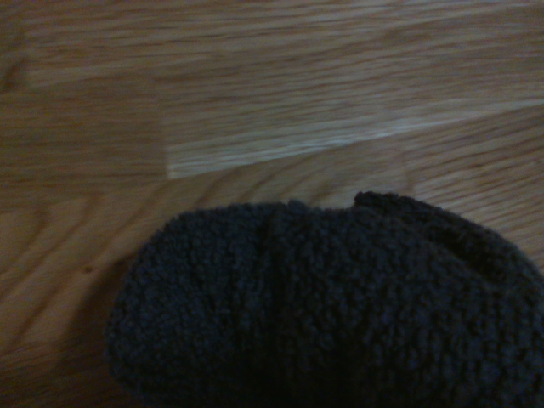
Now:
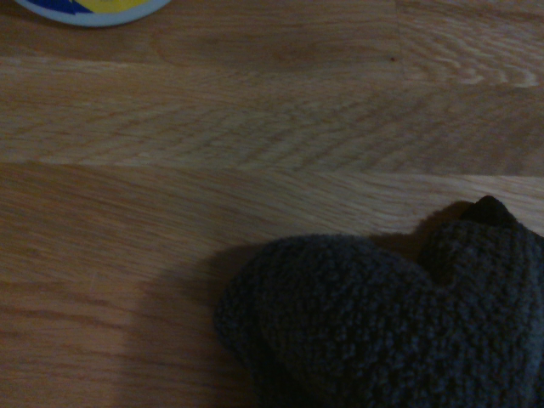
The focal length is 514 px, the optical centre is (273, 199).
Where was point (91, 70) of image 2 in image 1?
out of view
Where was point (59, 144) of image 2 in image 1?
out of view
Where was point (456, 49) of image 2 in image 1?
out of view
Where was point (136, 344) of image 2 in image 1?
out of view
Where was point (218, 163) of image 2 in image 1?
out of view
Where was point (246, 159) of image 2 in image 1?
out of view
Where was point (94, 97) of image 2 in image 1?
out of view
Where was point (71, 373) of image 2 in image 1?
out of view
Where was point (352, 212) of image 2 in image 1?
out of view
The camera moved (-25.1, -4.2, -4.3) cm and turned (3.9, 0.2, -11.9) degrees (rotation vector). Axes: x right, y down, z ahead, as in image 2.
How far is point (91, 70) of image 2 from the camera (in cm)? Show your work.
Match in image 1: out of view, so can't triangulate
Estimated depth: about 22.6 cm
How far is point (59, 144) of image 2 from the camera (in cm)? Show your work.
Match in image 1: out of view, so can't triangulate
Estimated depth: about 21.5 cm
